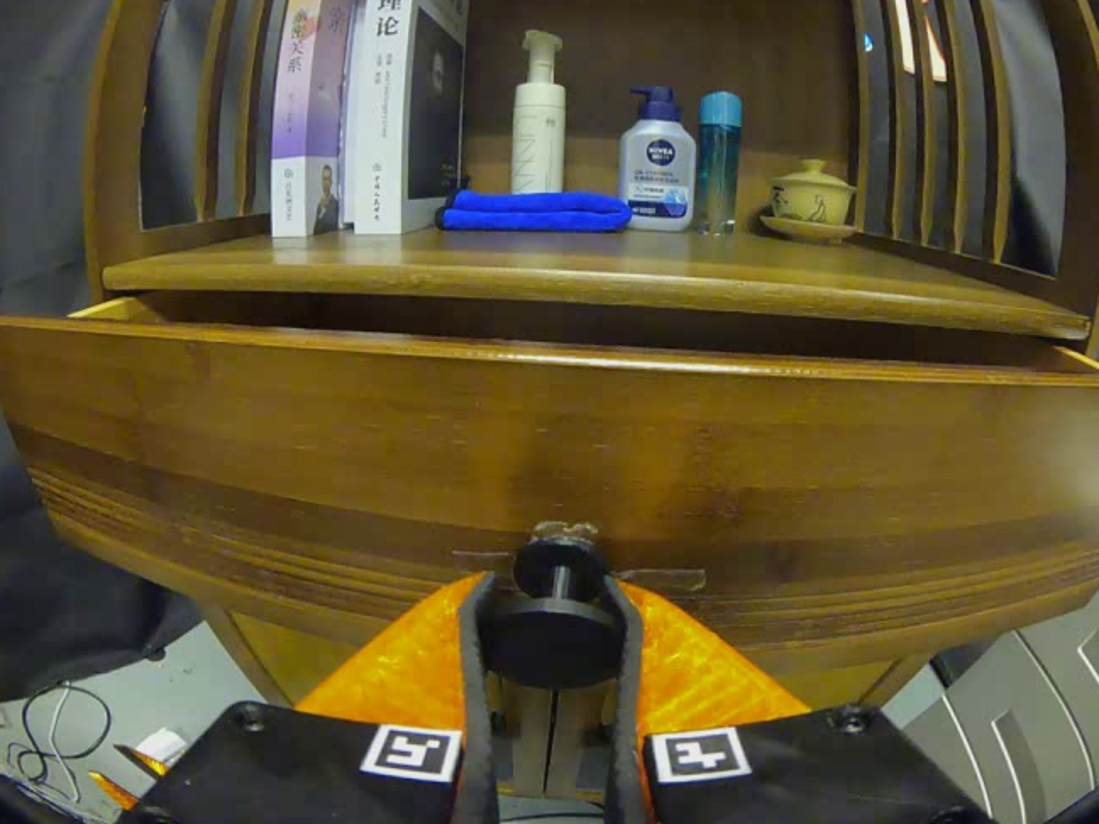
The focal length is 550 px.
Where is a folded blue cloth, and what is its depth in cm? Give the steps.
Location: (535, 210)
Edge pixels: (442, 210), (630, 213)
Apparent span = sqrt((630 - 442)^2 + (213 - 210)^2) = 188 px
Physical span ≈ 13.2 cm
Distance from the camera = focal length * physical span / apparent span = 550 * 13.2 / 188 = 38.6 cm
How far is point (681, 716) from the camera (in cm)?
7.6
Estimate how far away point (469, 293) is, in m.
0.210
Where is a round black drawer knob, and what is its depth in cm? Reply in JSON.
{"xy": [552, 631], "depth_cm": 11.4}
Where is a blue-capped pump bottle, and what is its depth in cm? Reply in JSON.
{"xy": [659, 159], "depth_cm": 39.6}
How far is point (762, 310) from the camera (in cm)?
20.7
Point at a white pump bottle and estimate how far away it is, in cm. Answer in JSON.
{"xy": [537, 115], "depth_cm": 40.0}
